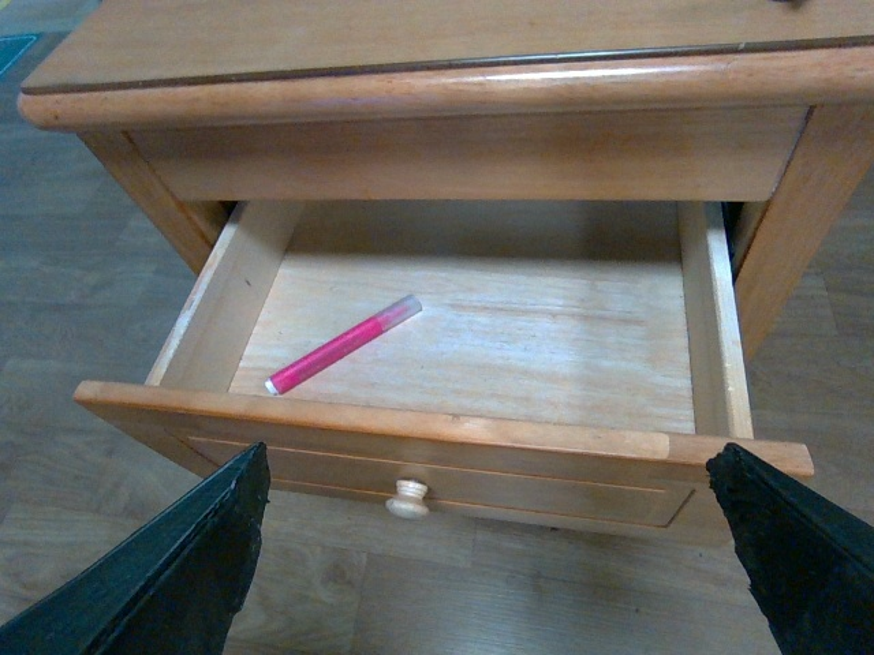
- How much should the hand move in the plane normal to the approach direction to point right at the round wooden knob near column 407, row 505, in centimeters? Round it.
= left 2, then down 16
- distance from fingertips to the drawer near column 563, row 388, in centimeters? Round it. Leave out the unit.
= 28
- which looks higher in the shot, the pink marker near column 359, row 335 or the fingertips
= the pink marker near column 359, row 335
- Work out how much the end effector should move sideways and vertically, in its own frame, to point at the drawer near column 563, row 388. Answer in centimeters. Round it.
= right 8, then down 15
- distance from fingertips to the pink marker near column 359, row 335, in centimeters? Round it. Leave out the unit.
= 32
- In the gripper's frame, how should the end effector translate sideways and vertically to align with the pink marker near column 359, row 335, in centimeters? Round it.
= left 7, then down 14
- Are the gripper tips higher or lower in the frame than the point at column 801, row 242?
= lower
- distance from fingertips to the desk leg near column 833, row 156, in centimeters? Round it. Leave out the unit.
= 26
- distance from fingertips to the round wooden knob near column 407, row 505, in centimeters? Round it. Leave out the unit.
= 21
